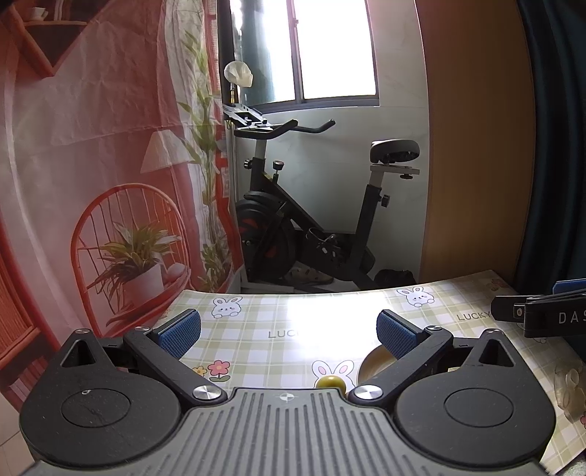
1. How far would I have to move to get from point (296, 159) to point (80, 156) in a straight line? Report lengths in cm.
About 118.5cm.
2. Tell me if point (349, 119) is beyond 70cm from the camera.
Yes.
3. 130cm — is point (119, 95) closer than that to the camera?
Yes.
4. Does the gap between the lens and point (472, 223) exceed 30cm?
Yes.
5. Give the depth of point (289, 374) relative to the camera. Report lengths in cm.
About 44.2cm.
